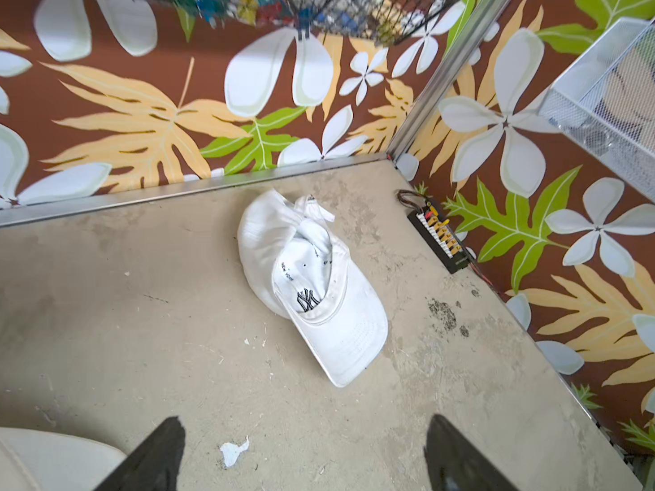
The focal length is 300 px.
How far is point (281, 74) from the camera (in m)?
0.435
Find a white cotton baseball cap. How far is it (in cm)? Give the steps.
Pixel: (303, 275)
Opposite edges: (250, 204), (379, 352)
Span in pixels = √((379 − 250)² + (352 − 204)²) = 196 px
Real span ≈ 26.4 cm
Distance from the camera = focal length × real span ÷ span in pixels = 300 × 26.4 ÷ 196 = 40.4 cm
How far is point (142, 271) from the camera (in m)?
0.374
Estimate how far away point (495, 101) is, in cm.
57.4
